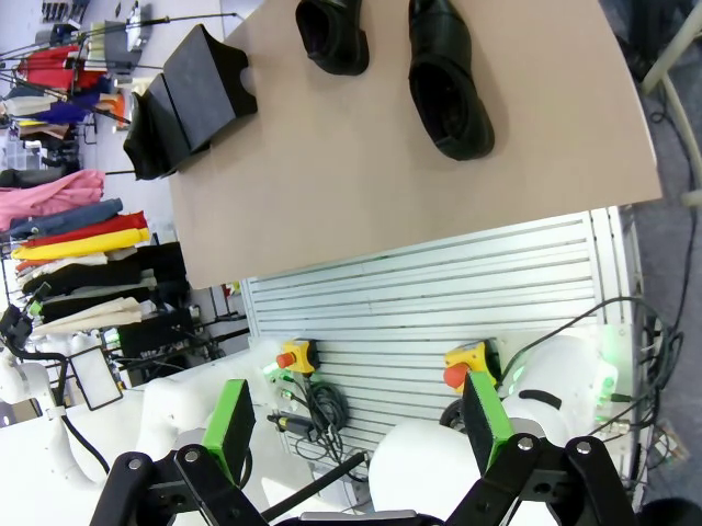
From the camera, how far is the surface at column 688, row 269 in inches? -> 36.5 inches.
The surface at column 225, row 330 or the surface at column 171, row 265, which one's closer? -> The surface at column 171, row 265.
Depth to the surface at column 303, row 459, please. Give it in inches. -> 47.0 inches.
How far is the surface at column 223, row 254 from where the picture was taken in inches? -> 39.3 inches.
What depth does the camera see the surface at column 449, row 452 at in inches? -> 13.7 inches.
